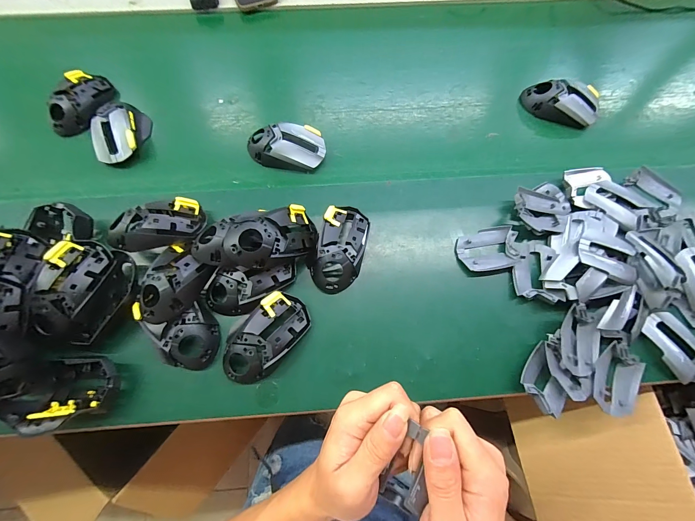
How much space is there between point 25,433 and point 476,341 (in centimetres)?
50.2

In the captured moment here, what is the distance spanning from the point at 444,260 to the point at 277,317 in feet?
0.762

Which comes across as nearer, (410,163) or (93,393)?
(93,393)

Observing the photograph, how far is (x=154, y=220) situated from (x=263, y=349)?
0.671 feet

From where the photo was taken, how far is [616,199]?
432 millimetres

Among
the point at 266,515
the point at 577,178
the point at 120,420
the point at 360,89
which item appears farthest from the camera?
the point at 360,89

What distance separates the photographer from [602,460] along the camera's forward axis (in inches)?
15.11

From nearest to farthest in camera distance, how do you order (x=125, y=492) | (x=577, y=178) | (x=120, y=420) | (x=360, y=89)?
(x=120, y=420) < (x=577, y=178) < (x=360, y=89) < (x=125, y=492)

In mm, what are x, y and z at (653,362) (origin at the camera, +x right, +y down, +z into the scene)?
(371, 124, 365)

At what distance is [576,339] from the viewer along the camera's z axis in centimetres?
37.3

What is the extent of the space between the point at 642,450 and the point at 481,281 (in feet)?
0.902

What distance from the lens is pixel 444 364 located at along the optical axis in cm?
37.3

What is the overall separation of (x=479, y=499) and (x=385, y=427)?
0.067 meters

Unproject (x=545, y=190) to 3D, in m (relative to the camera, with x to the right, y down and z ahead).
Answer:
(0.282, -0.099, 0.429)

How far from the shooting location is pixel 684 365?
1.174ft

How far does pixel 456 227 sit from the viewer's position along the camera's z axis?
0.429m

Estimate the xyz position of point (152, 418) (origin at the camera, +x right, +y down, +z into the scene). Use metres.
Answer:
(-0.225, 0.182, 0.348)

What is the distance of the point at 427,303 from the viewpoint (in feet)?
1.294

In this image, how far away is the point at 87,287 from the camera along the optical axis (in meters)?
0.337

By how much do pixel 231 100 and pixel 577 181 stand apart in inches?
22.00

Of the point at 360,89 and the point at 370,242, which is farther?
the point at 360,89

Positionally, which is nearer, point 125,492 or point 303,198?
point 303,198

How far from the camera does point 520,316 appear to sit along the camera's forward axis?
0.389 meters
